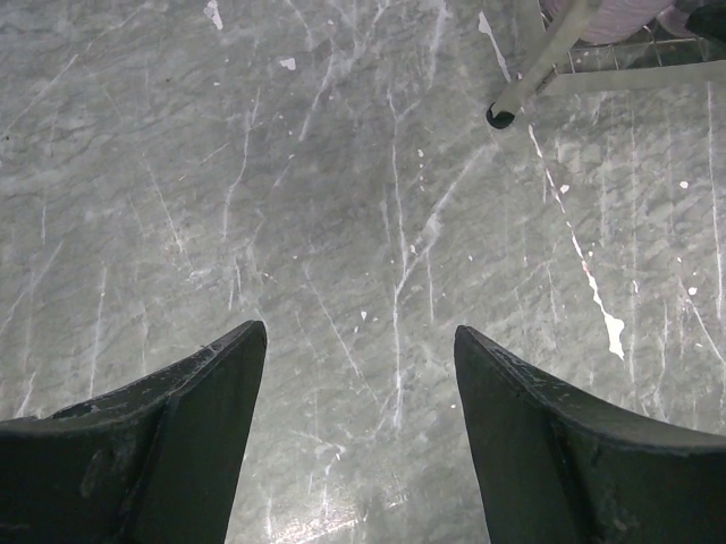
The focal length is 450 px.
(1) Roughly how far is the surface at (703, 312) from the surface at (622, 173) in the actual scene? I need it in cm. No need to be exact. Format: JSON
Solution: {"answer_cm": 14}
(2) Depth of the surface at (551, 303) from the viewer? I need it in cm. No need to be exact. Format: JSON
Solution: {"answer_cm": 37}
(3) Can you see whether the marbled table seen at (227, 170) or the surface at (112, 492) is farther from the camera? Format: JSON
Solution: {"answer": "marbled table seen at (227, 170)"}
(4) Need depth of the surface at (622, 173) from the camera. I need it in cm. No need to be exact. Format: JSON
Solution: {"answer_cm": 39}
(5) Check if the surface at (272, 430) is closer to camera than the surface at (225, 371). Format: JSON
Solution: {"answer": false}
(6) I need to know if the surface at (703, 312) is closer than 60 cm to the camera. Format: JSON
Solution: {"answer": true}
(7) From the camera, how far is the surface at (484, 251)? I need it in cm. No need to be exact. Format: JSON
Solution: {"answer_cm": 37}
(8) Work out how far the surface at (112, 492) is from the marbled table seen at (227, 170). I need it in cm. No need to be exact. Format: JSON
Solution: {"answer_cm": 32}
